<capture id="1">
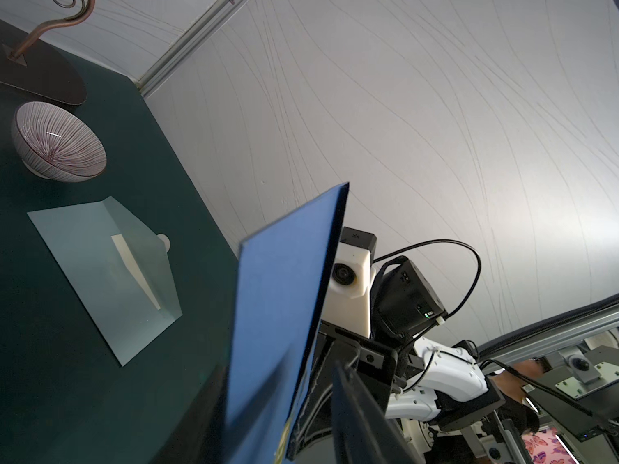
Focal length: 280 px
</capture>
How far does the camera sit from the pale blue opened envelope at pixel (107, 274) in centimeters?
The pale blue opened envelope at pixel (107, 274) sits about 37 centimetres away.
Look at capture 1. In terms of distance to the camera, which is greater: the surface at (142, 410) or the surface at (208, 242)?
The surface at (208, 242) sits farther back.
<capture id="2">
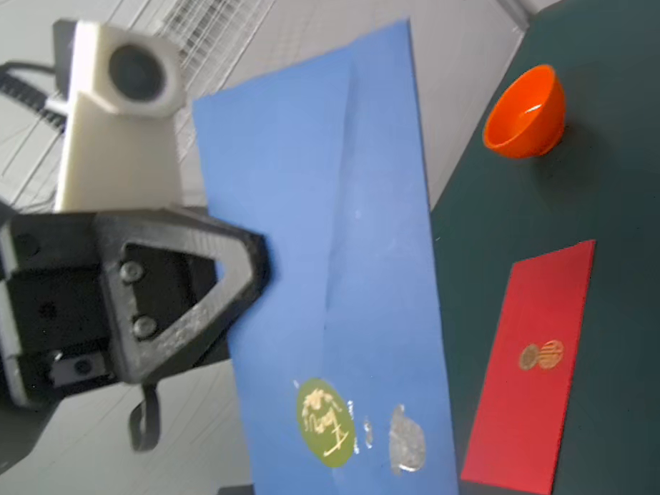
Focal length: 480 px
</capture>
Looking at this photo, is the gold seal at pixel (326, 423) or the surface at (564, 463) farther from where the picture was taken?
Probably the surface at (564, 463).
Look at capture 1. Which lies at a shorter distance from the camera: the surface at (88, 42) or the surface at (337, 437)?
The surface at (337, 437) is in front.
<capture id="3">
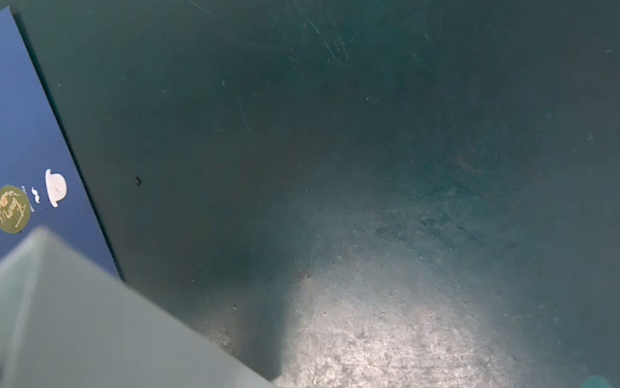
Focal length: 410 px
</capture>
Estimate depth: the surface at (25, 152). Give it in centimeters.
The camera is 26 centimetres from the surface at (25, 152).
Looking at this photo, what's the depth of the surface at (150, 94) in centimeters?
Roughly 25 centimetres.
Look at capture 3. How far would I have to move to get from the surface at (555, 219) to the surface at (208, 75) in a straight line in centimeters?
I get 20 centimetres.
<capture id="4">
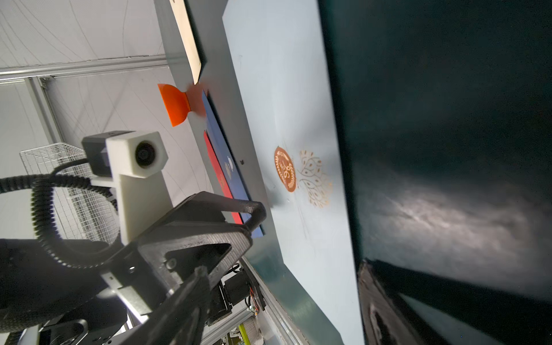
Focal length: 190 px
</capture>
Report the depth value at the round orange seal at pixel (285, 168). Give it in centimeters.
It's 14 centimetres away.
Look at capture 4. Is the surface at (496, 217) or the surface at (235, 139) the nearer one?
The surface at (496, 217) is closer to the camera.
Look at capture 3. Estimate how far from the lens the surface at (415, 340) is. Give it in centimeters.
That's 23 centimetres.
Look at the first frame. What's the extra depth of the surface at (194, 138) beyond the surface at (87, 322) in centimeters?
It's 40 centimetres farther away.
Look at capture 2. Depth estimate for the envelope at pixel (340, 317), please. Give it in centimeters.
It's 17 centimetres away.
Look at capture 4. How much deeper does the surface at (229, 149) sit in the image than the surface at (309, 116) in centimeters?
Around 17 centimetres deeper.
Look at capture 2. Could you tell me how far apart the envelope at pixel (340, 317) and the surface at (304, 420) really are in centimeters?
About 5 centimetres, straight-line.
